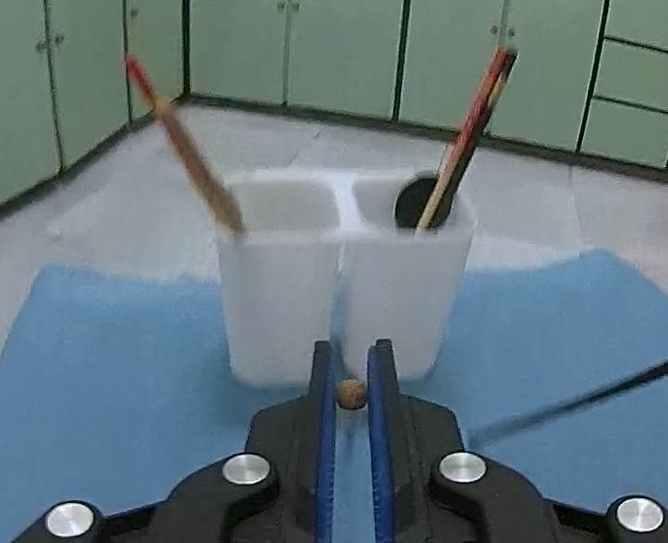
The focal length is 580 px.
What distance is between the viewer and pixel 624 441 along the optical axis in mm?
337

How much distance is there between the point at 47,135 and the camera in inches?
61.52

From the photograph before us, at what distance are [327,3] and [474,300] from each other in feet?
6.107

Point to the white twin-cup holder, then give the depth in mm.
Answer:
(344, 293), 341 mm

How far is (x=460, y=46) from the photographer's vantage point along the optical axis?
1.945 meters

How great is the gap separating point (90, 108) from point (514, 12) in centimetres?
151.9

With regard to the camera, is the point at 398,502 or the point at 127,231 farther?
the point at 127,231

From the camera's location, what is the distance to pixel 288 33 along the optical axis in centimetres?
211.4

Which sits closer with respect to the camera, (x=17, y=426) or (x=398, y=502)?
(x=398, y=502)

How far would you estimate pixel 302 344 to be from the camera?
1.161 ft

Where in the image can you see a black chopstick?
[612, 392]

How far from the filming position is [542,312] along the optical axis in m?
0.458

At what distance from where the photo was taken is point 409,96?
2.113 metres

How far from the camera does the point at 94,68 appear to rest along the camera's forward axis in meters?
1.712

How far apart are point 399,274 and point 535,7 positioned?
185.2cm

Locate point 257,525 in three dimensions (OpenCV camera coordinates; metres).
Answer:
(-0.011, 0.036, 0.075)

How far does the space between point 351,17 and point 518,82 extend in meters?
0.676

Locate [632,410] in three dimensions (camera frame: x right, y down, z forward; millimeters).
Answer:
(210, 104, 361)

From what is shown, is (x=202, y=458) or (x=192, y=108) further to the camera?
(x=192, y=108)
